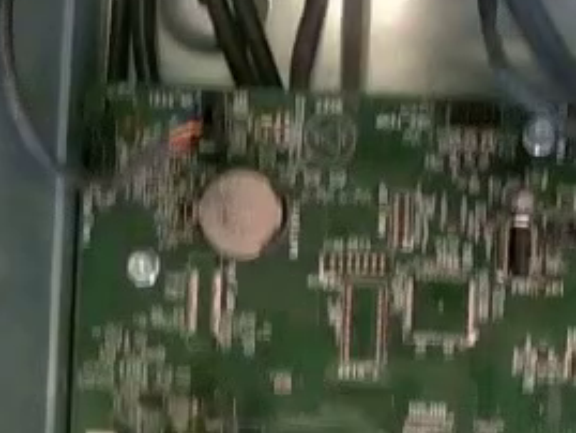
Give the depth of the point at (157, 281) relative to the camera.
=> The point at (157, 281) sits about 21.2 cm away.
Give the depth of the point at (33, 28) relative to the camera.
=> The point at (33, 28) sits about 18.8 cm away.
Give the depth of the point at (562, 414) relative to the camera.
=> The point at (562, 414) sits about 20.1 cm away.
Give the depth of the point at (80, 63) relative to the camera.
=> The point at (80, 63) sits about 21.0 cm away.
